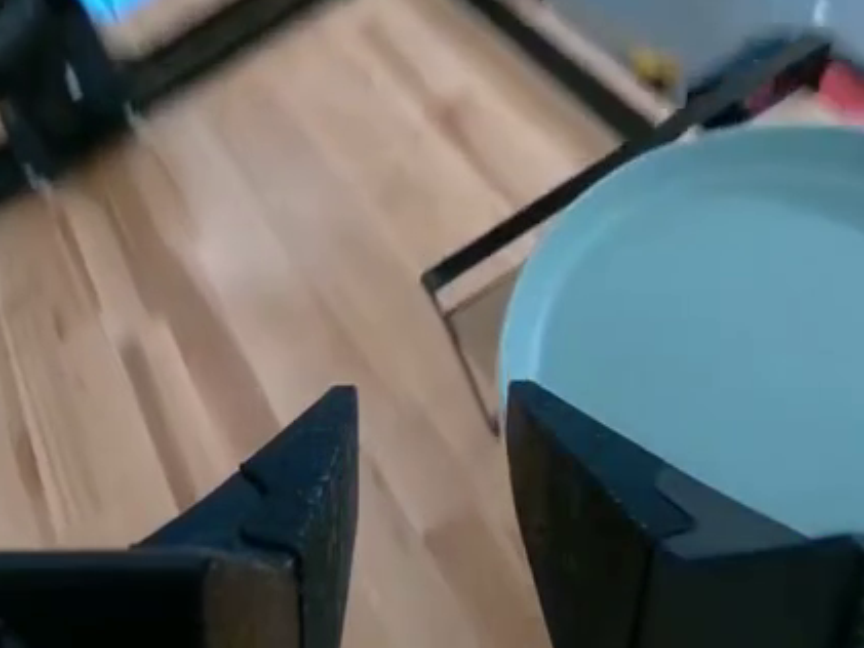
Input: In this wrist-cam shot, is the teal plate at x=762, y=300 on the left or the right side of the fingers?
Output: The answer is right.
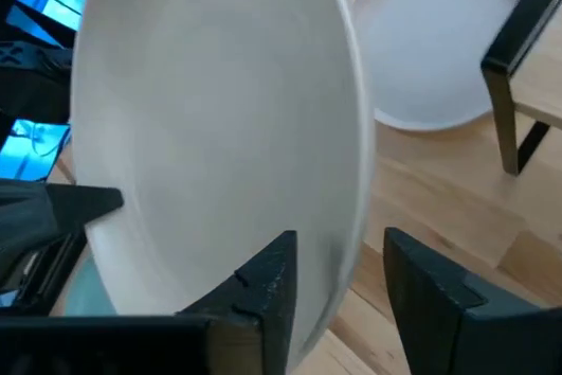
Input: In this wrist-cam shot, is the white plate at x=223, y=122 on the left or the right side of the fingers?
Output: The answer is left.
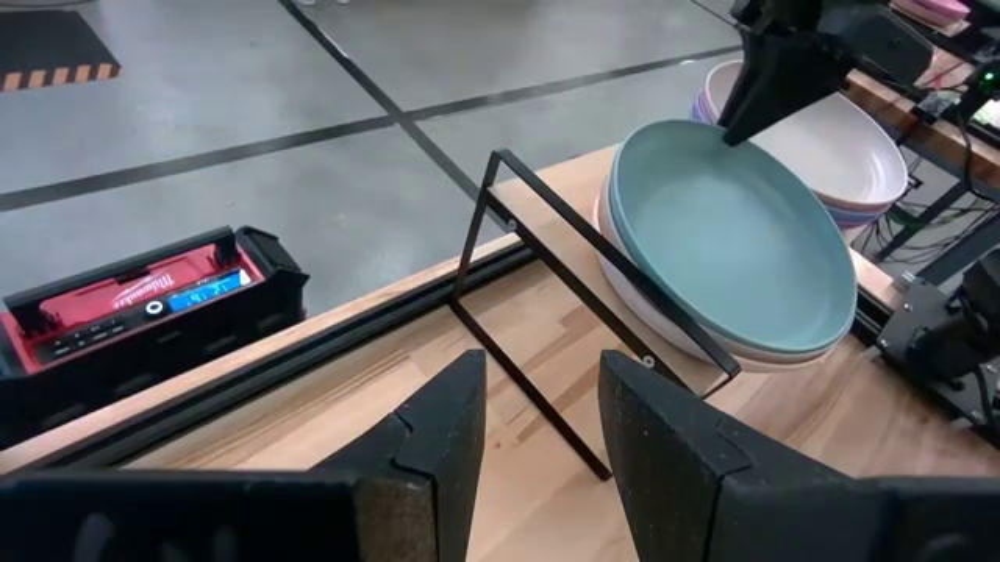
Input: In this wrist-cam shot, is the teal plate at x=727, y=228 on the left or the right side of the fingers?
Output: The answer is right.
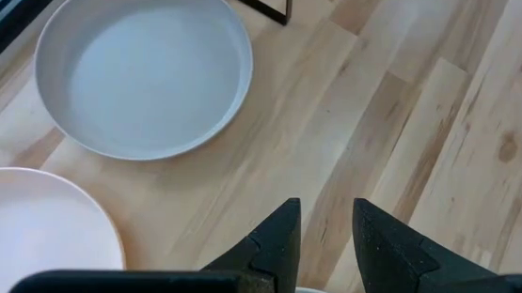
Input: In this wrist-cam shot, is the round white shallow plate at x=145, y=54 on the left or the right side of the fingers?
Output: The answer is left.
